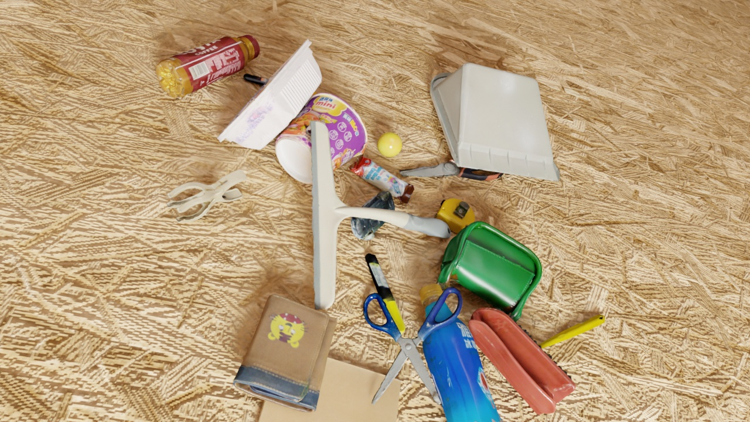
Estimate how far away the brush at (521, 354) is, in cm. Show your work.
Opposite edges: (474, 311), (561, 400)
Real size across the view ≈ 15.5 cm
Size in the image = √((561 - 474)² + (400 - 311)²) = 124 px
Focal length ≈ 540 px
Depth = focal length · real size / size in the image = 540 · 15.5 / 124 = 67.5 cm
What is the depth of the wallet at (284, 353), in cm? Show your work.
Opposite edges: (307, 306), (271, 401)
Real size across the view ≈ 11.1 cm
Size in the image = √((307 - 271)² + (401 - 306)²) = 102 px
Depth = focal length · real size / size in the image = 540 · 11.1 / 102 = 58.8 cm
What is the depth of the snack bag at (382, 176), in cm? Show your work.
Opposite edges: (355, 162), (410, 196)
Real size across the view ≈ 10.1 cm
Size in the image = √((410 - 355)² + (196 - 162)²) = 65 px
Depth = focal length · real size / size in the image = 540 · 10.1 / 65 = 83.9 cm
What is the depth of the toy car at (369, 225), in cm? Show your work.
Opposite edges: (391, 195), (354, 236)
Real size across the view ≈ 7.8 cm
Size in the image = √((391 - 354)² + (236 - 195)²) = 55 px
Depth = focal length · real size / size in the image = 540 · 7.8 / 55 = 76.6 cm
